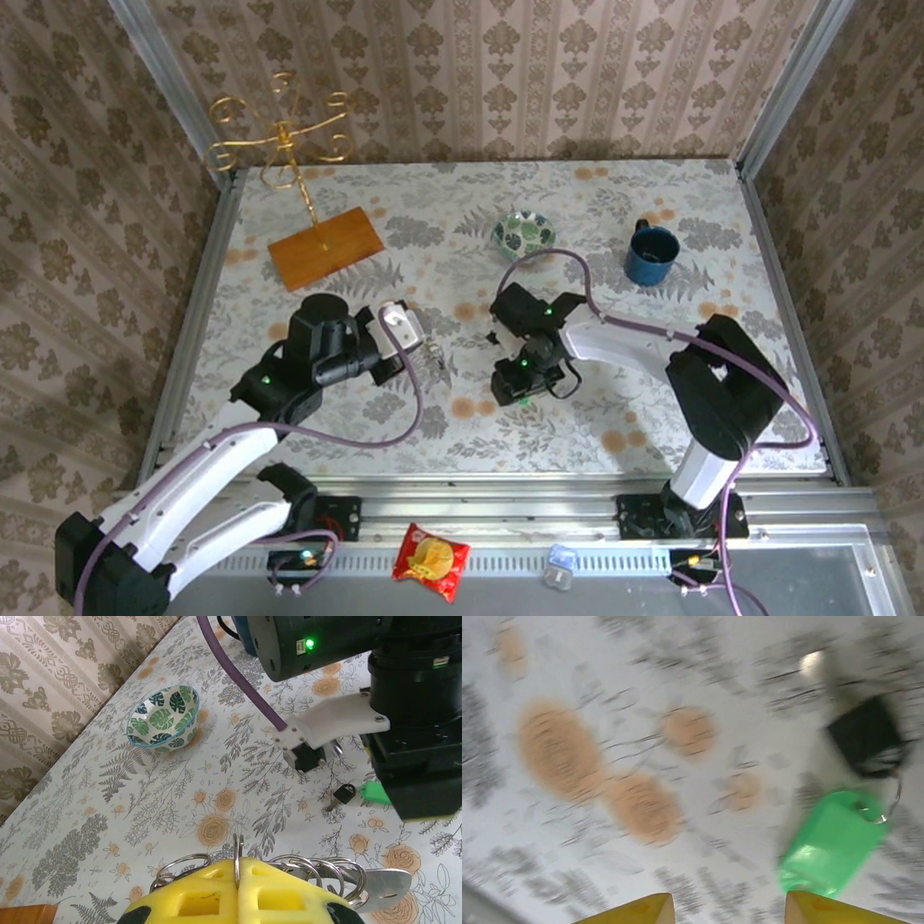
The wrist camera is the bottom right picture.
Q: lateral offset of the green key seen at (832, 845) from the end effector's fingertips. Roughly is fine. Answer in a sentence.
The side-to-side move that centers the gripper on the green key seen at (832, 845) is 3cm to the right.
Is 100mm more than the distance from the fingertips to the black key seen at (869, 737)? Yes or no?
Yes
